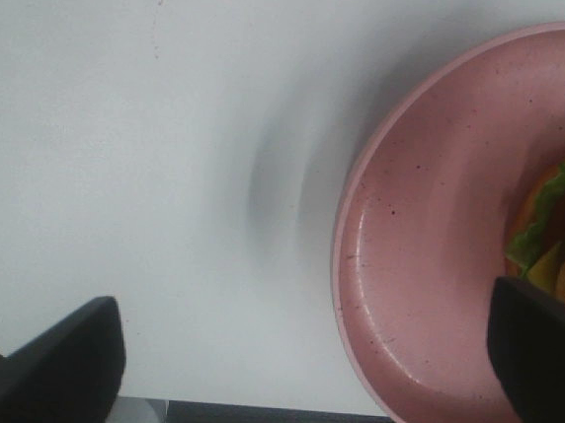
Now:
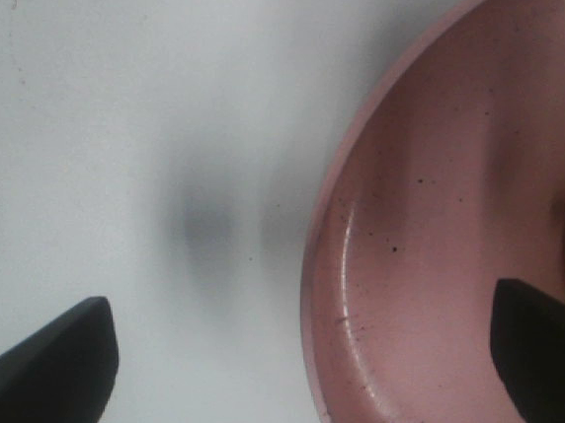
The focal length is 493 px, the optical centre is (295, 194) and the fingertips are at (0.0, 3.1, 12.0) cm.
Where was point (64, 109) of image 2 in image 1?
[182, 81]
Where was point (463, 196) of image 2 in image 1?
[444, 181]
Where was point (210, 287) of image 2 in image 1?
[260, 224]
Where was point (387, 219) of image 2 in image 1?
[392, 190]
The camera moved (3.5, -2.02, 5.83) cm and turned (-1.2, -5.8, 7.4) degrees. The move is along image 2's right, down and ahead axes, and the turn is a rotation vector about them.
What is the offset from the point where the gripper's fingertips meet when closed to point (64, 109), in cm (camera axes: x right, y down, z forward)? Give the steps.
Match in image 1: (182, 81)
Lens distortion: small
Corrected for the turn = (182, 81) rotated by (1.2, 5.8, -7.4) degrees = (219, 84)
Shift in x = 219 - 64 = 155 px
Pixels from centre = 219 - 295 = -76 px
Depth = (focal length * move right - pixels from centre * move ahead) / shift = (493 * 3.5 - (-76) * 5.83) / 155 = (1725.5 - (-443.08)) / 155 = 2168.58 / 155 = 14.0 cm
Right of the camera = (x - centre x) * depth / focal length = (64 - 295) * 14.0 / 493 = -6.6 cm
Down from the camera = (y - centre y) * depth / focal length = (109 - 194) * 14.0 / 493 = -2.4 cm
From the fingertips = (right, down, depth) - fingertips = (-6.6, -2.4, 14.0) - (0.0, 3.1, 12.0) = (-6.6, -5.5, 2.0) cm
Between the fingers? no
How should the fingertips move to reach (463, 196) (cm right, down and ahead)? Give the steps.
Match in image 1: (444, 181)
Lens distortion: small
Corrected for the turn = (444, 181) rotated by (1.2, 5.8, -7.4) degrees = (497, 147)
Shift in y = 147 - 196 = -49 px
Pixels from centre = 147 - 194 = -47 px
Depth = (focal length * move down - pixels from centre * move ahead) / shift = (493 * (-2.02) - (-47) * 5.83) / (-49) = (-995.86 - (-274.01)) / (-49) = -721.85 / (-49) = 14.7 cm
Right of the camera = (x - centre x) * depth / focal length = (463 - 295) * 14.7 / 493 = 5.0 cm
Down from the camera = (y - centre y) * depth / focal length = (196 - 194) * 14.7 / 493 = 0.1 cm
From the fingertips = (right, down, depth) - fingertips = (5.0, 0.1, 14.7) - (0.0, 3.1, 12.0) = (5.0, -3.0, 2.7) cm
Between the fingers? no
